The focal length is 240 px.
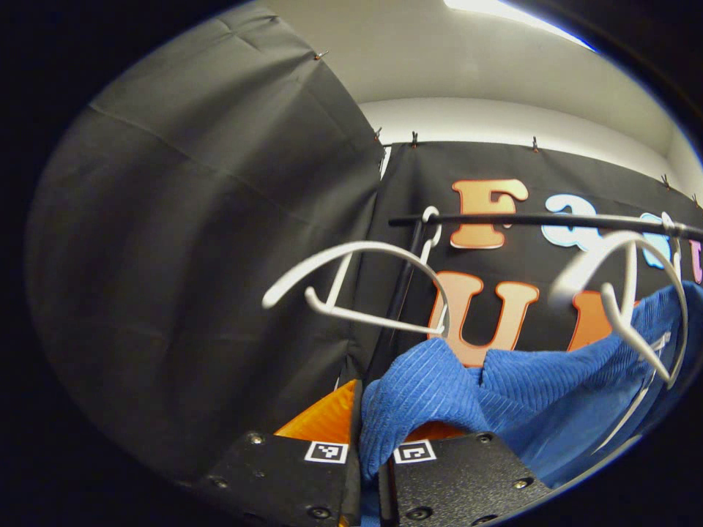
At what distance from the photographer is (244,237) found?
19.77 inches

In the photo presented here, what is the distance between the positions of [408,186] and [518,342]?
767 millimetres

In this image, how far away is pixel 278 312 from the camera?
0.596m

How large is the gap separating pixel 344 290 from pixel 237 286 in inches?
14.91

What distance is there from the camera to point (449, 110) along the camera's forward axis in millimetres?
1649

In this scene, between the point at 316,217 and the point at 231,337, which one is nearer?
the point at 231,337

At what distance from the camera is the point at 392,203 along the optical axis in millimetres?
903

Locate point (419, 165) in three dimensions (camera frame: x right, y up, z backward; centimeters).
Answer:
(28.9, 49.5, -91.6)

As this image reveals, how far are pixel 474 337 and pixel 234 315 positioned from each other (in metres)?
0.631

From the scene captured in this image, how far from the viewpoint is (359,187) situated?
875mm

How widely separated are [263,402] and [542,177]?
4.102ft

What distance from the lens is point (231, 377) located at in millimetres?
464

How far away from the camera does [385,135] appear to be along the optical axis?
3.594ft

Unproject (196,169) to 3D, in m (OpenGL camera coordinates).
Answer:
(-0.323, 0.217, -0.366)

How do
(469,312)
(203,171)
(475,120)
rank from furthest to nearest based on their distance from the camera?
(475,120) → (469,312) → (203,171)

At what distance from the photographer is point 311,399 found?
0.682 m

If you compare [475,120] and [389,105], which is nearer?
[475,120]

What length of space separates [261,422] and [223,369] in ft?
0.834

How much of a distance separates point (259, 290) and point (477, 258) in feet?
2.043

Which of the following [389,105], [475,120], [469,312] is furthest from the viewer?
[389,105]

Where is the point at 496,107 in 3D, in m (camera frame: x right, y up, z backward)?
(1.295, 1.681, -1.390)

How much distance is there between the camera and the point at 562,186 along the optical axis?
527 mm

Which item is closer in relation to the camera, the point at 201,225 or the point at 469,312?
the point at 201,225
